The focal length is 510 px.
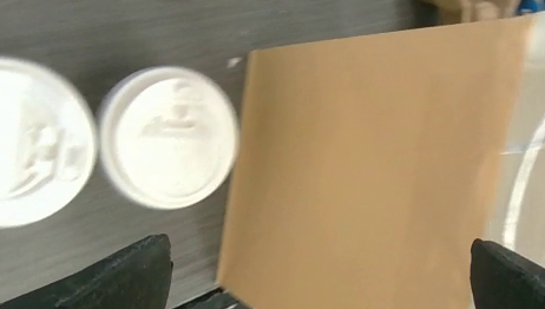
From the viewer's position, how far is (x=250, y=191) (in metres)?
0.42

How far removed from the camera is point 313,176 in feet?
1.15

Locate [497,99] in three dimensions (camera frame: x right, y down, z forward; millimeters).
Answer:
(110, -27, 240)

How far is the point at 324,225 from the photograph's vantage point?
336 millimetres

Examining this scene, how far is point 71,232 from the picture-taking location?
0.40 meters

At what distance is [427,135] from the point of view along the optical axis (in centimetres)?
27.0

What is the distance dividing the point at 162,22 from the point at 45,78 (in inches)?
5.71

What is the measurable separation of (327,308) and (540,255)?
0.445ft

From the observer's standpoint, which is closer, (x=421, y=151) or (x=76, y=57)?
(x=421, y=151)

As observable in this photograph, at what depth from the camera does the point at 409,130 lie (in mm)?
281

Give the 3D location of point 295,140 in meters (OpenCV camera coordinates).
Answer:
(0.018, -0.009, 0.372)

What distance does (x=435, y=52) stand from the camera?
271mm

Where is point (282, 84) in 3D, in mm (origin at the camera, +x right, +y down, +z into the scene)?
(9, -53, 392)

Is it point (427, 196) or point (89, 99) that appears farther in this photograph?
point (89, 99)

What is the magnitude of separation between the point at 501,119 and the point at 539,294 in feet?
0.53

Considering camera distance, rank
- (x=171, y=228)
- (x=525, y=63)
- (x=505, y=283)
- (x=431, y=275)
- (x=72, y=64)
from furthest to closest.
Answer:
(x=171, y=228) → (x=72, y=64) → (x=431, y=275) → (x=525, y=63) → (x=505, y=283)

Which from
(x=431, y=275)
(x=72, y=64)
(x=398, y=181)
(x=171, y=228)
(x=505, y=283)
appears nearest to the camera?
(x=505, y=283)

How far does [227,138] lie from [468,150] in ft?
0.52

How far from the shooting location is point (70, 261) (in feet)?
1.30

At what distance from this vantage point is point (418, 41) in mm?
280

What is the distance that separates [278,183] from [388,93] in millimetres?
124

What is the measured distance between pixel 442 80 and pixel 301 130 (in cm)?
12.4
